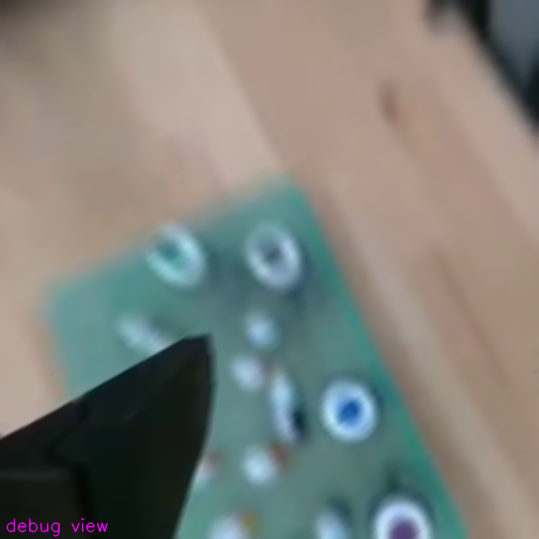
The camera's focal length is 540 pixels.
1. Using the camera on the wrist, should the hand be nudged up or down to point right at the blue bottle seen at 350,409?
Down
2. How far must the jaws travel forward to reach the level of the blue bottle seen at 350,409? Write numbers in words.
Two hundred fifteen millimetres
